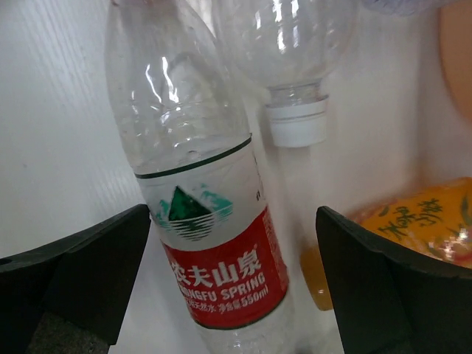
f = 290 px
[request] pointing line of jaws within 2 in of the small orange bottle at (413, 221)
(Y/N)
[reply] N
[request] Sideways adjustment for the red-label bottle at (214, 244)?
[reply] 0.3 in to the left
